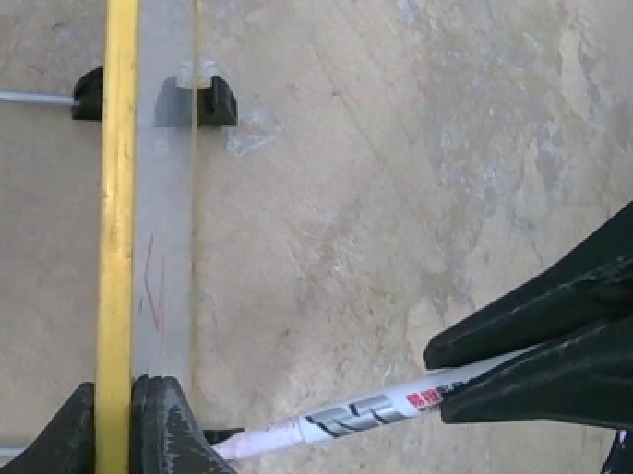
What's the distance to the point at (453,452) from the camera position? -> 39.4 cm.
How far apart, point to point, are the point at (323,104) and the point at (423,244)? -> 8.5 cm.
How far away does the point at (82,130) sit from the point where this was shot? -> 34.2 cm.
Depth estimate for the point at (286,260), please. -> 37.4 cm.
